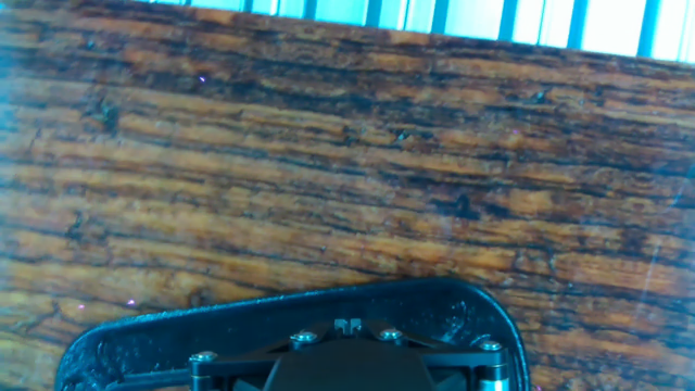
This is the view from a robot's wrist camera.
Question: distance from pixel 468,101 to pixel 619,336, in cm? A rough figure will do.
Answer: Estimated: 17 cm.

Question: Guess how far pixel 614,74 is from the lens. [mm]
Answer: Looks like 287 mm.

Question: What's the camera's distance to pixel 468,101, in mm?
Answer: Approximately 296 mm.

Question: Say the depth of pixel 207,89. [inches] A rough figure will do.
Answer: Estimated at 12 in.

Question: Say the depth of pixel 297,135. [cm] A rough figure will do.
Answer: I'd say 31 cm.

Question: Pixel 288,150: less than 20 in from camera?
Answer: Yes

